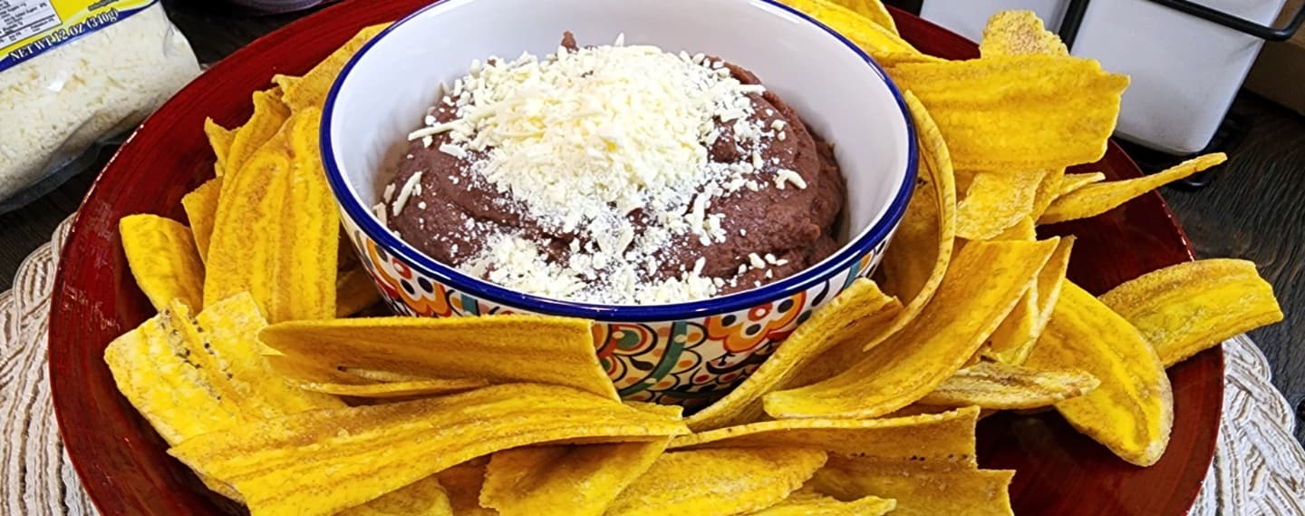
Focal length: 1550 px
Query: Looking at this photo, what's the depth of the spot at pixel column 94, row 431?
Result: 445 millimeters from the camera.
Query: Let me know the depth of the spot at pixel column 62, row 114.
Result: The depth is 590 millimeters.
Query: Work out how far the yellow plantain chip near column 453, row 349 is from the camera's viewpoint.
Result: Looks like 430 millimeters.
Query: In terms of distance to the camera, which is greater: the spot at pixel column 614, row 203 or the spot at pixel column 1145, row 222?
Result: The spot at pixel column 1145, row 222 is the more distant one.
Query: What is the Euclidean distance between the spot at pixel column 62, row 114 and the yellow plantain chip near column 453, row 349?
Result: About 247 millimeters, straight-line.
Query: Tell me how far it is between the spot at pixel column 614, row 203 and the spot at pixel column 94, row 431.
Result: I get 163 millimeters.
